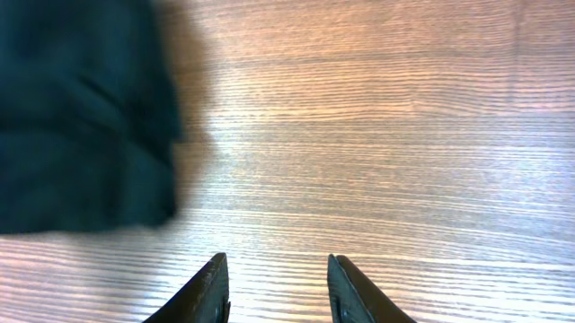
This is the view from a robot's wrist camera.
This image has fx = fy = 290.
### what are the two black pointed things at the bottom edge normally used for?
they look like gripper fingers, which are used for grasping and picking things up.

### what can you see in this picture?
a brown wood-grain surface with a blurry dark, fabric-like item at the upper left and two black gripper fingers at the bottom edge.

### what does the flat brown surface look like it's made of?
it looks like wood, or something with a wood-grain finish.

### Determine whether the point @ 81,117 is located at a distance greater than 63 cm from the camera. Format: JSON
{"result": false}

